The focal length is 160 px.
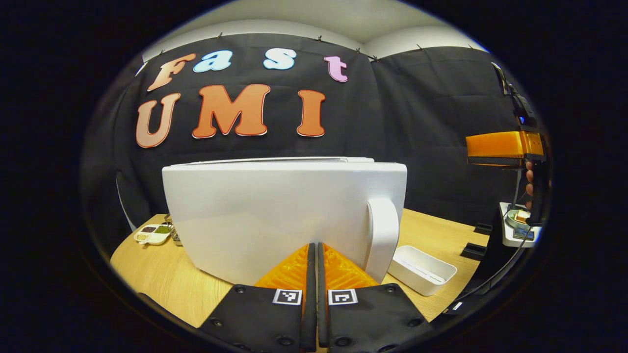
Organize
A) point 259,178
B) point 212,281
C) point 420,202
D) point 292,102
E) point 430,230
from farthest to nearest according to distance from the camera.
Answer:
1. point 420,202
2. point 292,102
3. point 430,230
4. point 212,281
5. point 259,178

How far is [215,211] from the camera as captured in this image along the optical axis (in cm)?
13.8

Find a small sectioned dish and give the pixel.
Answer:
(152, 234)

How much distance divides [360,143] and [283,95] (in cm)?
56.8

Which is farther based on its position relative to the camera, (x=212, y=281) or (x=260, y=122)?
(x=260, y=122)

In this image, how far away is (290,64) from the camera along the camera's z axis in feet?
2.275

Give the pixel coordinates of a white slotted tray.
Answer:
[423,269]

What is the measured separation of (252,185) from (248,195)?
0.47 inches

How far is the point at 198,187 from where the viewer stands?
134mm

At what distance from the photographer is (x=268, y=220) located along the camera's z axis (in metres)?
0.134

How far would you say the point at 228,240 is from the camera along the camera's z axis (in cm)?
14.7

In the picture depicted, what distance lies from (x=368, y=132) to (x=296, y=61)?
2.351ft

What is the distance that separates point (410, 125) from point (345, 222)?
1.104 meters

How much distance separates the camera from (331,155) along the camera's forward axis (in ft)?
2.890

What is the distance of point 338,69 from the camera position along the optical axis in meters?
0.834

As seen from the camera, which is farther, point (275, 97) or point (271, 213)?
point (275, 97)

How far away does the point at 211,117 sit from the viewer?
570mm

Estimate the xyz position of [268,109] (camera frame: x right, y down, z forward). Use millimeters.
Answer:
(-221, -399, 690)

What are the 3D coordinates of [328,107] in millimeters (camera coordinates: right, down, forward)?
(92, -484, 834)
